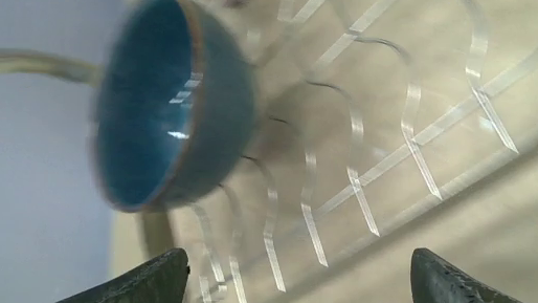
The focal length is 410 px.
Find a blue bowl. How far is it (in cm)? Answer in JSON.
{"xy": [175, 112], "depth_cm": 31.3}
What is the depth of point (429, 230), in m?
0.241
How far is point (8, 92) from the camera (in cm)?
49.5
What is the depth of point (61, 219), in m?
0.521
